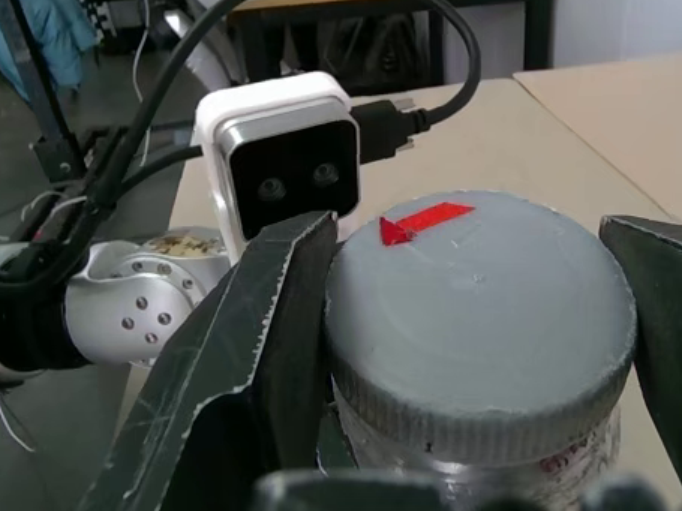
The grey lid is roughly 4.3 cm across.
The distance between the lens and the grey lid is 8.0 cm.
